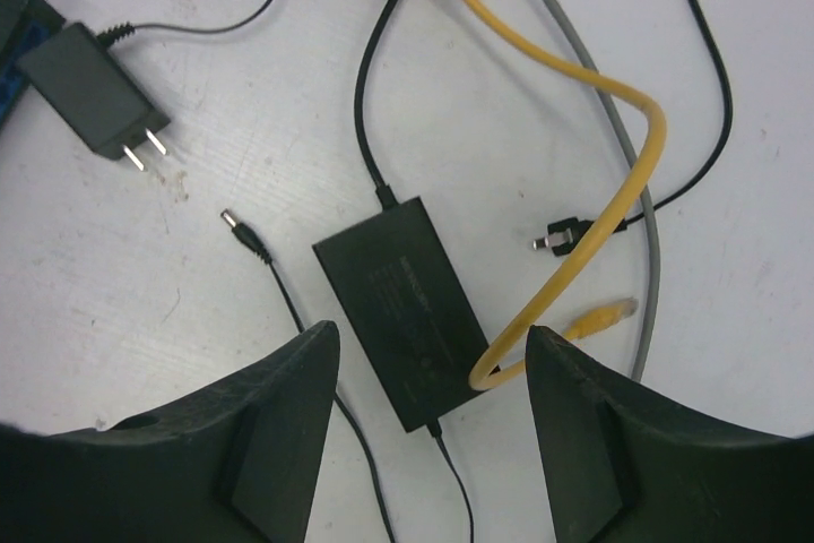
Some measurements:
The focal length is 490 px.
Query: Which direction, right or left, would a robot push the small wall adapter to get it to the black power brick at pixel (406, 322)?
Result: right
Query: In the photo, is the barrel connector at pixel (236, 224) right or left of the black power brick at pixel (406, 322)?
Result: left
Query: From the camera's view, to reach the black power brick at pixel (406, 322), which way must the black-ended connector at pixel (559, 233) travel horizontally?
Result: left
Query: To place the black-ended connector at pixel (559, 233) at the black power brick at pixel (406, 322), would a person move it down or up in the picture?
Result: down
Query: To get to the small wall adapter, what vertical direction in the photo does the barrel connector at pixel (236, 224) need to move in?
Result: up
